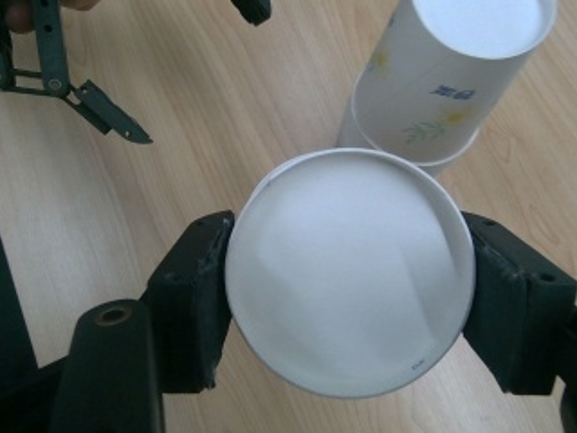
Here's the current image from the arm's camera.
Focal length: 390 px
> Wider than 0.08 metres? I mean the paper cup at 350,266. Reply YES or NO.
NO
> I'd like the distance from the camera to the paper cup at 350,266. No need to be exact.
approx. 0.09 metres
